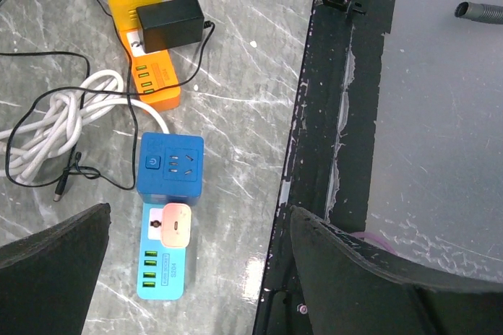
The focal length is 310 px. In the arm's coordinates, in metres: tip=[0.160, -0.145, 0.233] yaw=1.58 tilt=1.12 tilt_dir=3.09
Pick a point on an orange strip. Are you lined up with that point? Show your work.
Orange strip: at (155, 80)
Spot straight below the gripper: (185, 229)
Offset right in the picture ≈ -0.039 m
Offset up in the picture ≈ 0.172 m
Picture right, in the arm's axes = (cos(yaw), sin(yaw)) = (cos(1.58), sin(1.58)) = (-0.009, 1.000)
Picture up, in the arm's axes = (-sin(yaw), cos(yaw)) = (-1.000, -0.009)
Move = offset right · picture right + offset up · picture up = -0.039 · (-0.009, 1.000) + 0.172 · (-1.000, -0.009) = (-0.172, -0.041) m
Goal = tip + move = (0.160, -0.145) + (-0.172, -0.041) = (-0.012, -0.186) m
Length of the move = √((-0.172)² + (-0.041)²) = 0.177 m
Lined up (within 0.02 m)? 0.177 ≥ 0.02, so no
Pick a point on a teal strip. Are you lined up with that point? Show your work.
Teal strip: at (162, 277)
Spot straight below the gripper: (185, 229)
Offset right in the picture ≈ -0.021 m
Offset up in the picture ≈ -0.049 m
Picture right, in the arm's axes = (cos(yaw), sin(yaw)) = (cos(1.58), sin(1.58)) = (-0.009, 1.000)
Picture up, in the arm's axes = (-sin(yaw), cos(yaw)) = (-1.000, -0.009)
Move = offset right · picture right + offset up · picture up = -0.021 · (-0.009, 1.000) + (-0.049) · (-1.000, -0.009) = (0.049, -0.021) m
Goal = tip + move = (0.160, -0.145) + (0.049, -0.021) = (0.209, -0.166) m
Length of the move = √(0.049² + (-0.021)²) = 0.053 m
Lined up (within 0.02 m)? 0.053 ≥ 0.02, so no
